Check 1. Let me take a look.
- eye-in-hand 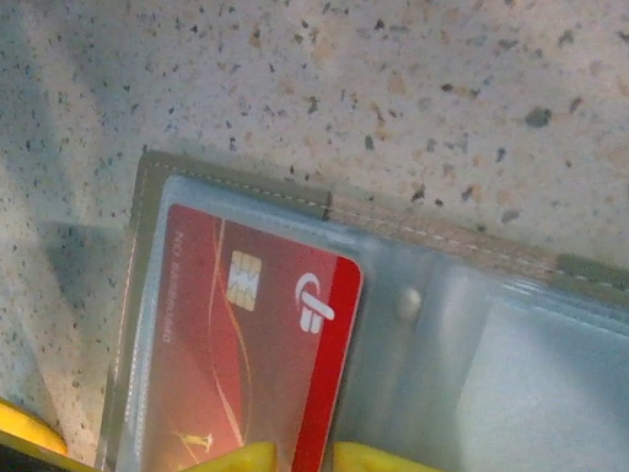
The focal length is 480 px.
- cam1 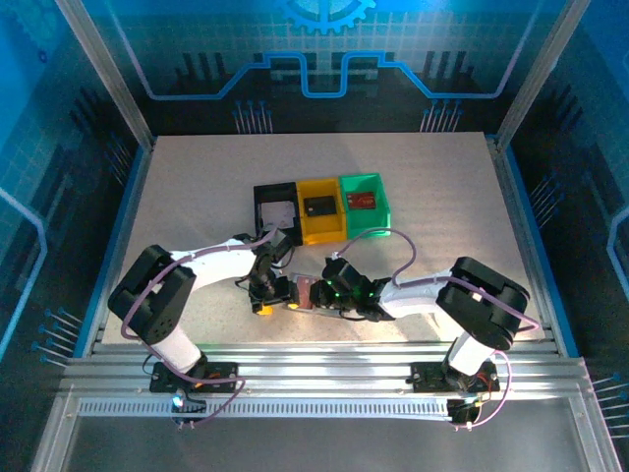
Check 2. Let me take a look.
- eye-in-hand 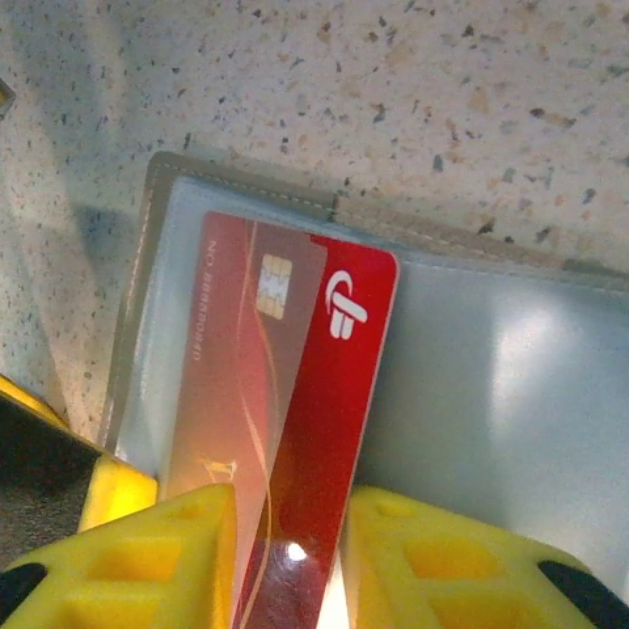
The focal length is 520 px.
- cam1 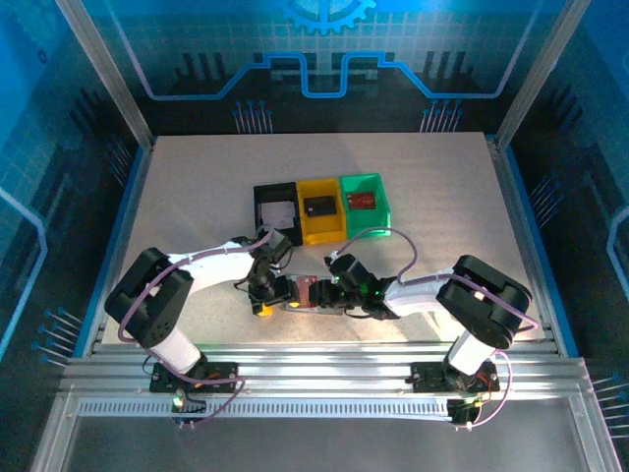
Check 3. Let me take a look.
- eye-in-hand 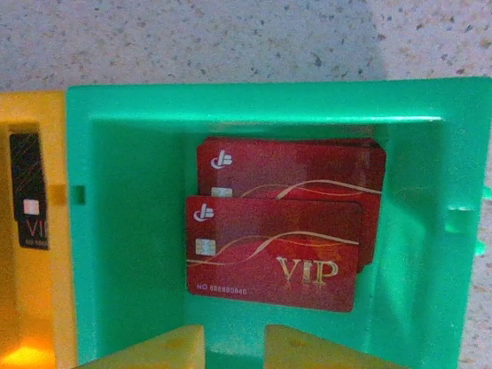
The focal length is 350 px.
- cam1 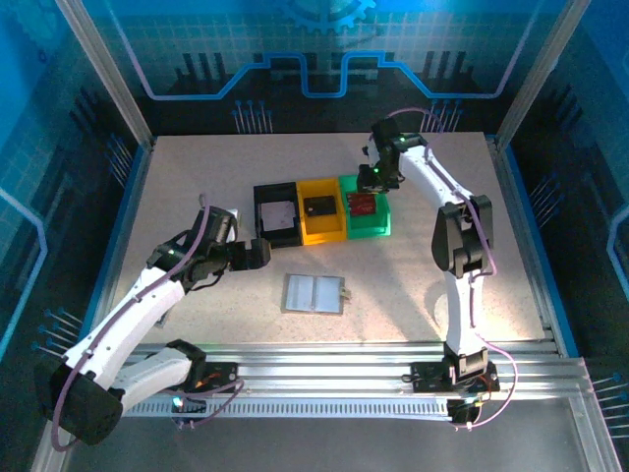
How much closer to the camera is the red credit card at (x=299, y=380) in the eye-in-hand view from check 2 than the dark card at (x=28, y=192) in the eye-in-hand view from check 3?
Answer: 0.112 metres
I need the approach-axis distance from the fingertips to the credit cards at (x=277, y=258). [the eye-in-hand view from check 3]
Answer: about 0.075 metres
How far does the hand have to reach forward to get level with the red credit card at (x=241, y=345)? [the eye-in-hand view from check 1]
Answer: about 0.029 metres
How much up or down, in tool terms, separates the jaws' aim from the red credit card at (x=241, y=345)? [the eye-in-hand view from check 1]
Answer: up 0.009 metres
